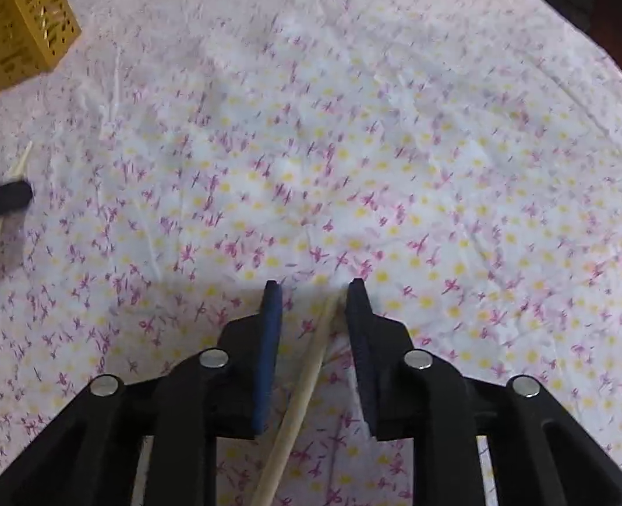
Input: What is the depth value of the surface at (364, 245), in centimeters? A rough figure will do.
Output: 14
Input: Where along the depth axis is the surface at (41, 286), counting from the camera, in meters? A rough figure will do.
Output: 0.15
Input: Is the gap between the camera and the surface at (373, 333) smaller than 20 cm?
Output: Yes
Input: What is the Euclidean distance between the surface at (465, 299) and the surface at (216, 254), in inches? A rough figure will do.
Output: 4
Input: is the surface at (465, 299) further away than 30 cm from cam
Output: No
